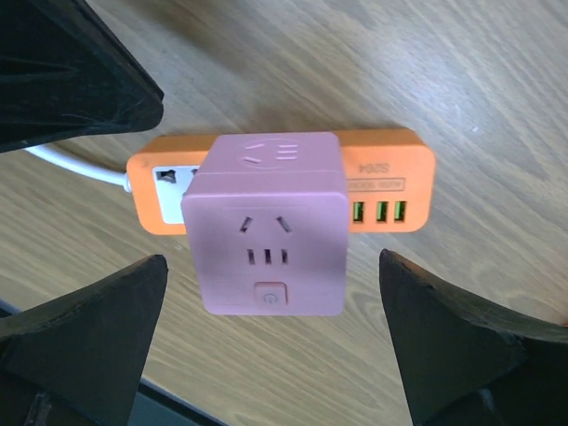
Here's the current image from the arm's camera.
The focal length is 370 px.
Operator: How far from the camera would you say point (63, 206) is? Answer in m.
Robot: 0.239
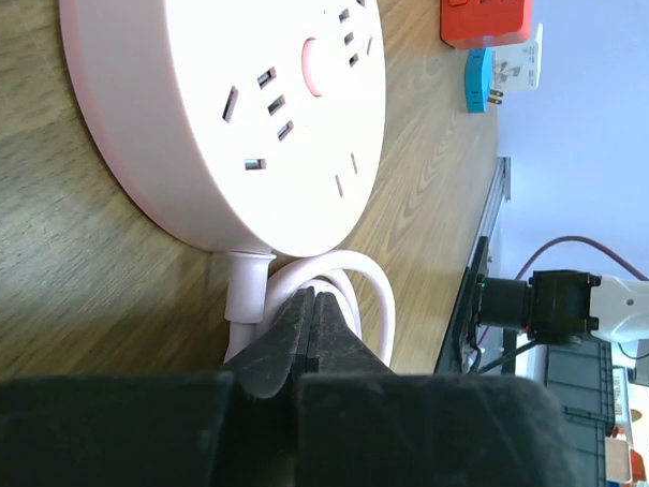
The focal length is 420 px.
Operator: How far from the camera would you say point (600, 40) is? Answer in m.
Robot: 0.568
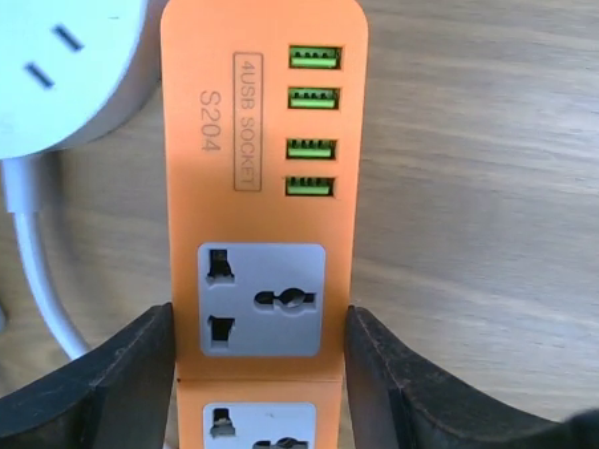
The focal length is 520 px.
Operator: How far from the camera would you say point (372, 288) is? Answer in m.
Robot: 0.172
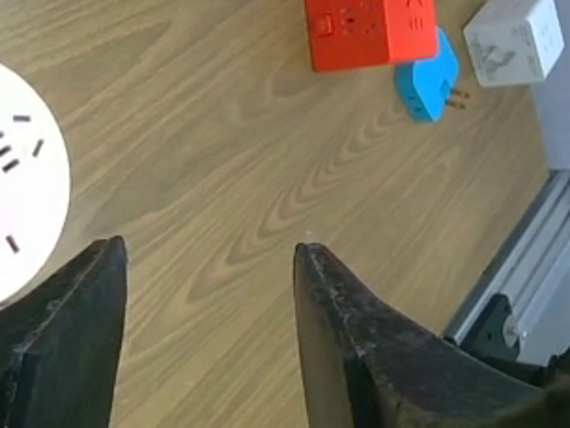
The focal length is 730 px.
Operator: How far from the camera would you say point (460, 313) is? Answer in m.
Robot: 0.642
